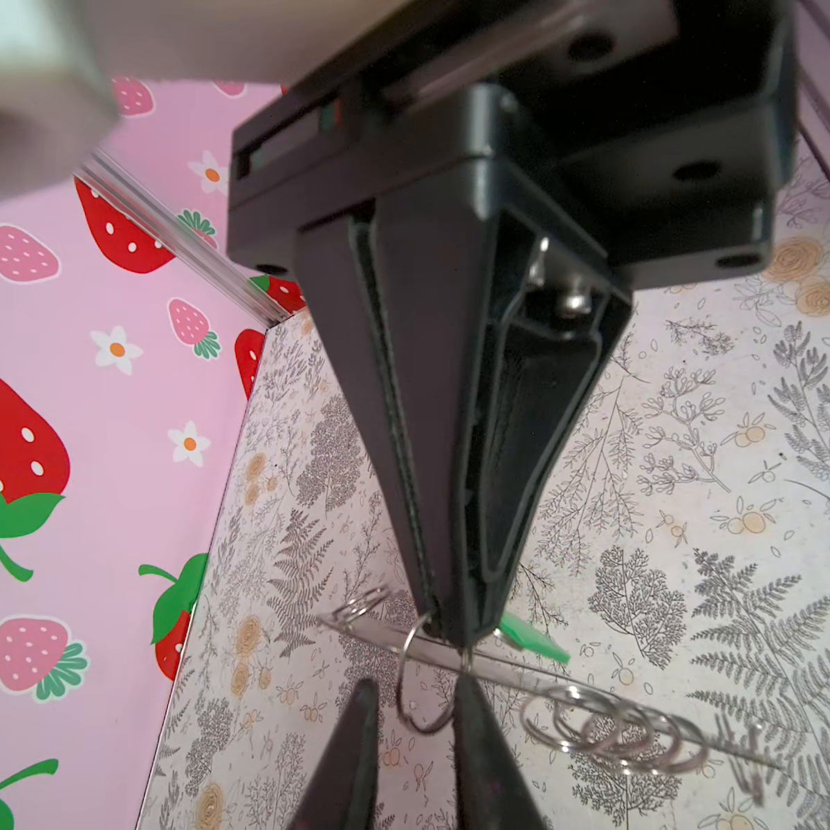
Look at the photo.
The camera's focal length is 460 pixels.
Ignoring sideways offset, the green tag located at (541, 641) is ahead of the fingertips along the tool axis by 16.7 cm.
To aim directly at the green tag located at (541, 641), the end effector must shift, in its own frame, down.
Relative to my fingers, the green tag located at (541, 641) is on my right.
